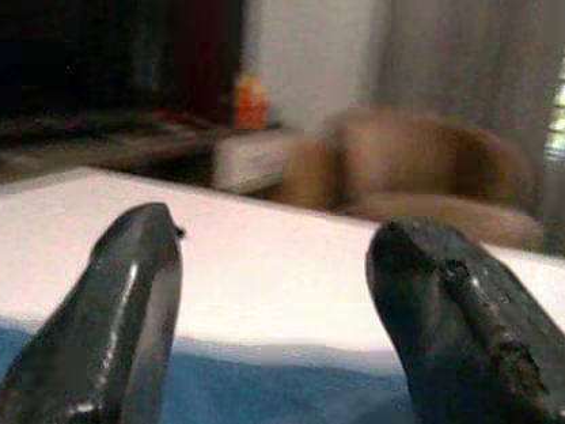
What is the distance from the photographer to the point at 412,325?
0.09 m

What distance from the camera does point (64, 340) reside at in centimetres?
6.3

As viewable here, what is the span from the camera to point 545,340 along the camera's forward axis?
6.7 centimetres

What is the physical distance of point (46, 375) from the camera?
0.195 ft

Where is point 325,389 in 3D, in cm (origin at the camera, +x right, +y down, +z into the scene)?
(1.8, 7.7, 24.3)

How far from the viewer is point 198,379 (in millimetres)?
267

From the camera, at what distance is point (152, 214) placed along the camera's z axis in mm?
93

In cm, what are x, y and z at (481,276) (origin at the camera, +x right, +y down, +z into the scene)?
(2.6, 0.9, 7.6)

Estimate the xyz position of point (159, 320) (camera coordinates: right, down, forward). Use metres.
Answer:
(-0.018, 0.016, 0.079)

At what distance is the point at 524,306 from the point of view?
0.07 metres

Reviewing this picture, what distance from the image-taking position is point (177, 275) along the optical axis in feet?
0.32

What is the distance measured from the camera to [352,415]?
0.723 ft
